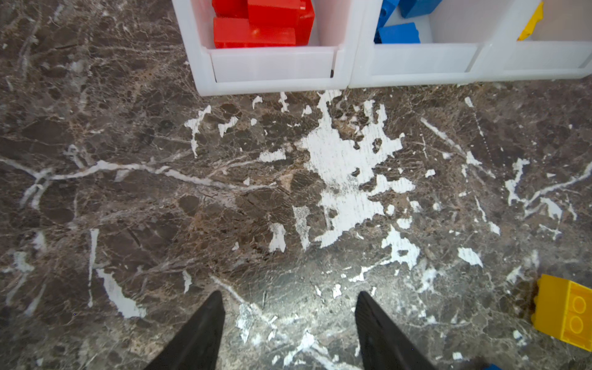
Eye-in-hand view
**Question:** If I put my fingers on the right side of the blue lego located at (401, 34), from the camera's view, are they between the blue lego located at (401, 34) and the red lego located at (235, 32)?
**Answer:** no

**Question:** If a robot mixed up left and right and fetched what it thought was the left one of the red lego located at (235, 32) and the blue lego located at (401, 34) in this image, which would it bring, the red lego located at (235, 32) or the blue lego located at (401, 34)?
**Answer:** the blue lego

